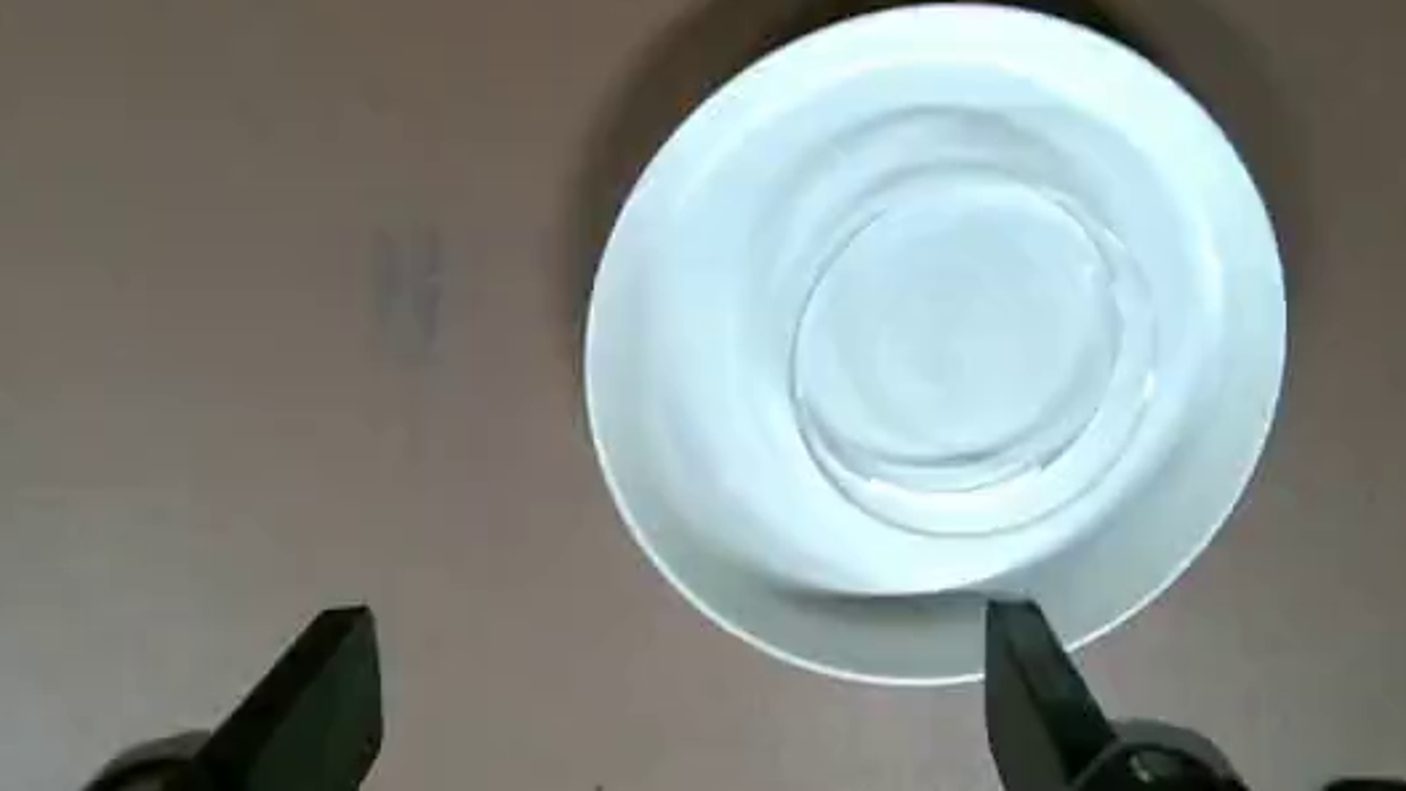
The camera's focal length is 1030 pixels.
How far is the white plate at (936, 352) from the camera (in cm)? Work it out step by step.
True size ≈ 18.3 cm
Edge pixels: (600, 453), (1272, 229)
Apparent size = √((1272 - 600)² + (453 - 229)²) = 708 px
Distance from the camera = focal length · true size / apparent size = 1030 · 18.3 / 708 = 26.6 cm
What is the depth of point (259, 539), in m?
0.28
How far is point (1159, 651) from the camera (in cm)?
30.9
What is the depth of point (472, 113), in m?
0.27
